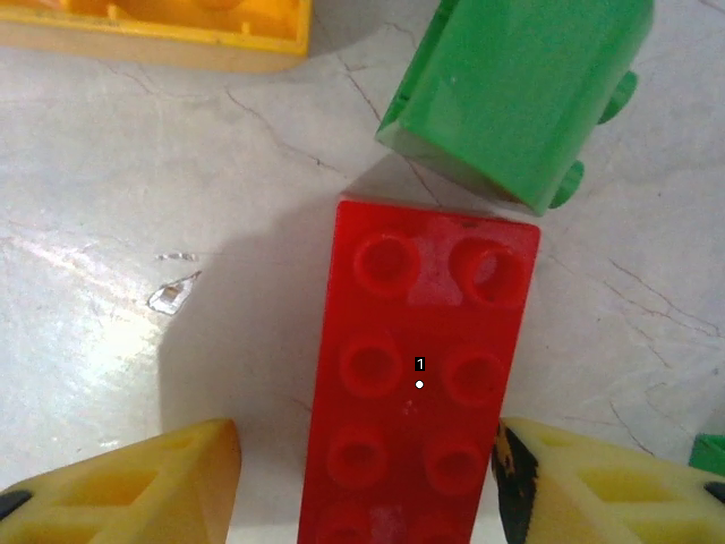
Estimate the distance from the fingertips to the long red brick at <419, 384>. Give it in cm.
2.7
